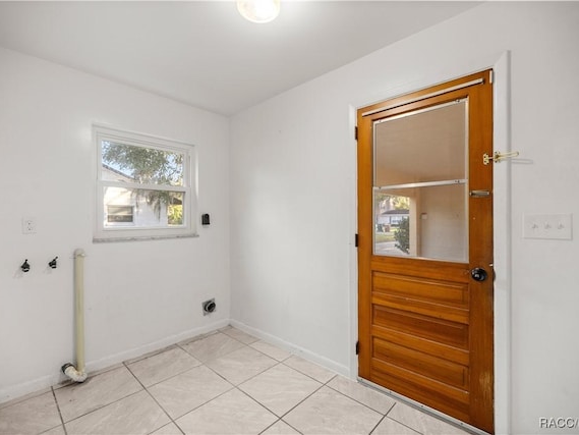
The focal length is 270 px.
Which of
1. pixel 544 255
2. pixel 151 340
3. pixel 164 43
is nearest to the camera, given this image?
pixel 544 255

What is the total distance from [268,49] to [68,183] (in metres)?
1.90

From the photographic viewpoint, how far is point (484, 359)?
63.3 inches

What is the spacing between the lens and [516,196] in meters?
1.50

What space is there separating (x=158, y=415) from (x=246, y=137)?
260 centimetres

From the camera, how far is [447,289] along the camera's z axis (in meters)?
1.75

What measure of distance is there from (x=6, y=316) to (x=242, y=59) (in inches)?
100

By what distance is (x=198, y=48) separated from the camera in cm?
199

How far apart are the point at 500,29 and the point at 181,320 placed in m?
3.44

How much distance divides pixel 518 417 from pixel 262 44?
2.78 m

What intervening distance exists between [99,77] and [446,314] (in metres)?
3.27

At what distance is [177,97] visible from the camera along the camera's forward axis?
277cm

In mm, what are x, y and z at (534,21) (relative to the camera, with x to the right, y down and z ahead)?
(1291, -1028, 1448)

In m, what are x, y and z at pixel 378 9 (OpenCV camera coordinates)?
(0.53, -1.24, 1.64)

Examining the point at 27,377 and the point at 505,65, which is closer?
the point at 505,65

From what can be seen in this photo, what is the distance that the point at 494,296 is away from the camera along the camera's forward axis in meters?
1.58

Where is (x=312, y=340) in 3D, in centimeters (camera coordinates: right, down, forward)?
(21, 111, 248)

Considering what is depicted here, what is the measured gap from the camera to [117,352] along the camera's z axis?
2460mm

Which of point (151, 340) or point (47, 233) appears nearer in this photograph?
point (47, 233)

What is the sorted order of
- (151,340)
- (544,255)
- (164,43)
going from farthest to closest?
(151,340), (164,43), (544,255)

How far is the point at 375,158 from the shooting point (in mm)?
2095

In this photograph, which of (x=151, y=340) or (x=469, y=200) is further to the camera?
(x=151, y=340)

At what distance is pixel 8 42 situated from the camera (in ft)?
6.18
